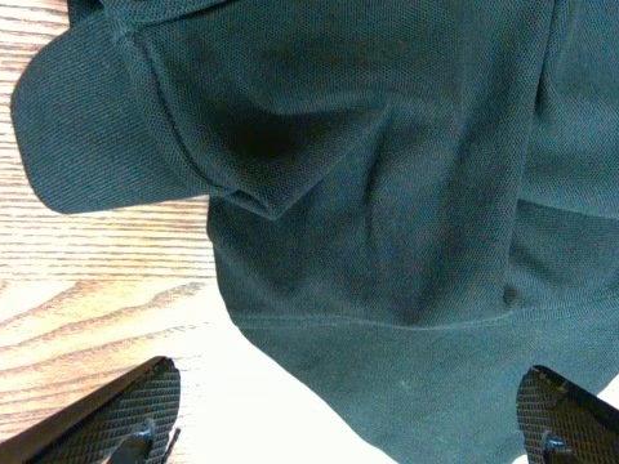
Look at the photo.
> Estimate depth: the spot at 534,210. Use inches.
~5.9in
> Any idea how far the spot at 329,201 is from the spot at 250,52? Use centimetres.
~5.6cm
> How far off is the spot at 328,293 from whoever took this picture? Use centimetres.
~15.8cm
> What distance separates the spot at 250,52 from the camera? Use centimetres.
~13.4cm
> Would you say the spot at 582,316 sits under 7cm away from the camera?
No
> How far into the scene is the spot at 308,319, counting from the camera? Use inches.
~6.5in
